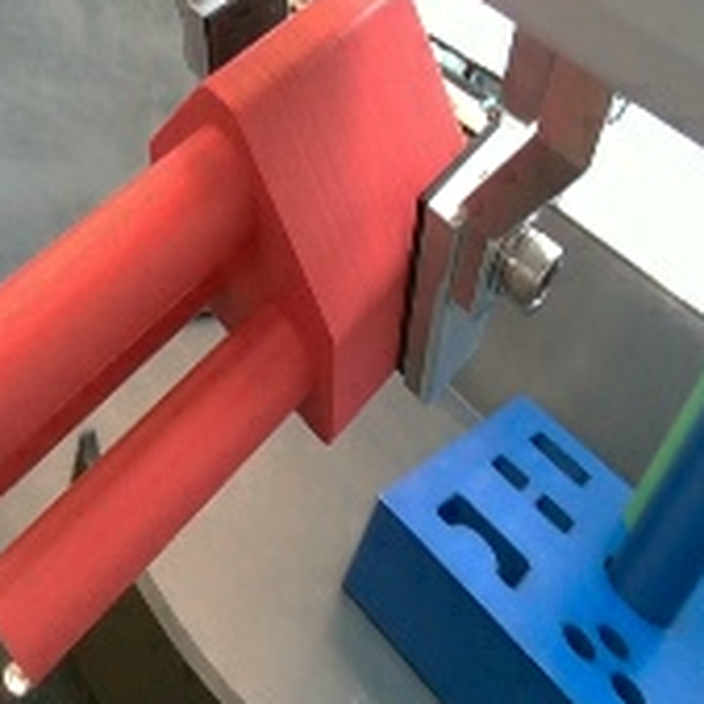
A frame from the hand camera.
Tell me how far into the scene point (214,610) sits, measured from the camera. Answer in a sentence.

The estimated depth of point (214,610) from the camera is 0.303 m.

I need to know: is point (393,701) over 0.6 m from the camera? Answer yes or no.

no

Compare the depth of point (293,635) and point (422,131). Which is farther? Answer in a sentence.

Comparing how far point (293,635) and point (422,131) are from the camera, the farther is point (293,635).

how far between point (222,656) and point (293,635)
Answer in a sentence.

The segment joining point (222,656) and point (293,635) has a length of 0.041 m.

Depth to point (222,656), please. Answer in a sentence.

The depth of point (222,656) is 0.288 m.

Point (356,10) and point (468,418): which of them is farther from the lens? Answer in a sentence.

Seen from the camera, of point (356,10) and point (468,418) the further one is point (468,418).

